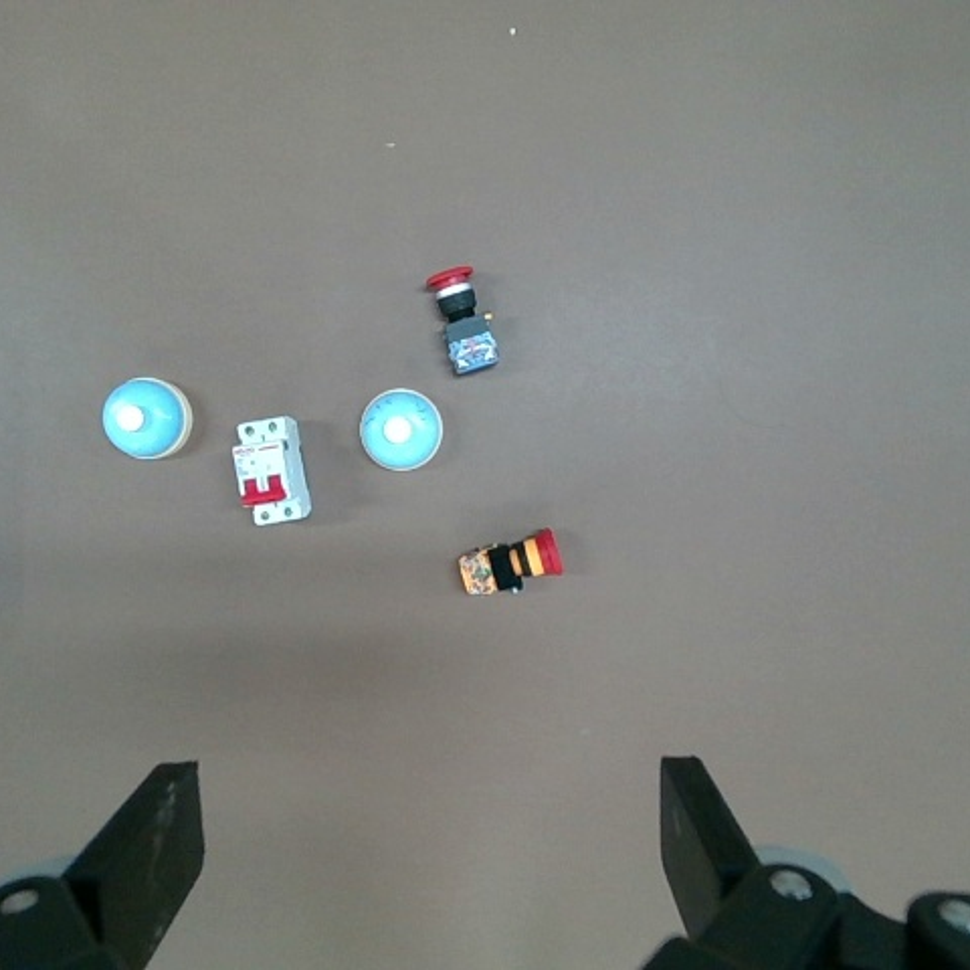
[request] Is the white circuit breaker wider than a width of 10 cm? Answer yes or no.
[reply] No.
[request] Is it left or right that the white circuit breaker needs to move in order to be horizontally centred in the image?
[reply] Right.
